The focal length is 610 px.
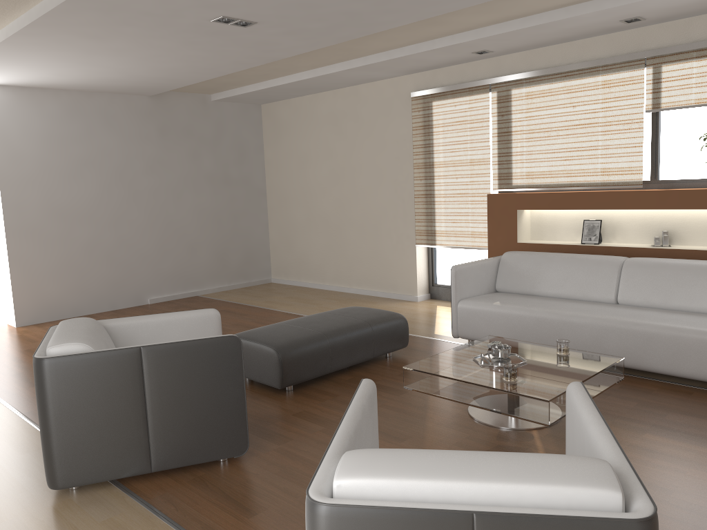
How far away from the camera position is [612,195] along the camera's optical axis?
5.17m

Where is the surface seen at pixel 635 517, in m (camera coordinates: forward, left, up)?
(1.23, -0.57, -0.51)

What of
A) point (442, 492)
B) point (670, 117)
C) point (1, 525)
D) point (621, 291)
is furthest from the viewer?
point (670, 117)

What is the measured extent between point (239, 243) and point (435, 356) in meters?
5.23

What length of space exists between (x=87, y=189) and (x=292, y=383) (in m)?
4.25

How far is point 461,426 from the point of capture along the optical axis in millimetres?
3385

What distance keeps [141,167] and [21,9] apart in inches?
133

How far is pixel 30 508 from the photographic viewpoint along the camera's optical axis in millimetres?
2684

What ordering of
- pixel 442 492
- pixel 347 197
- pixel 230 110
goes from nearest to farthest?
1. pixel 442 492
2. pixel 347 197
3. pixel 230 110

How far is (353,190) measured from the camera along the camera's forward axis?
24.5 ft

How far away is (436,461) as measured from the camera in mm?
1415

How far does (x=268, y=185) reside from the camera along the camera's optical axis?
341 inches

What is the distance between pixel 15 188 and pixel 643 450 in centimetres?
625

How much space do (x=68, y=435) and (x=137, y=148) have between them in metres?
5.25

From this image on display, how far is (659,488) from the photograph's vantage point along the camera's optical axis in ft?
8.63

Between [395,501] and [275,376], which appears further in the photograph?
[275,376]

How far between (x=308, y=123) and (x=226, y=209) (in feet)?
5.28

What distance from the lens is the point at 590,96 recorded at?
5.29 m

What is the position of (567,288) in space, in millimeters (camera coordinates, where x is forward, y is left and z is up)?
(4895, -1708, -190)

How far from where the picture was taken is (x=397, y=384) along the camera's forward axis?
4.13 m

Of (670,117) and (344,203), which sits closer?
(670,117)

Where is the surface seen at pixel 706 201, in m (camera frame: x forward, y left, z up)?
(4.68, -2.70, 0.48)

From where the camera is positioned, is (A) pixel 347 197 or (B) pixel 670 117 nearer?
(B) pixel 670 117
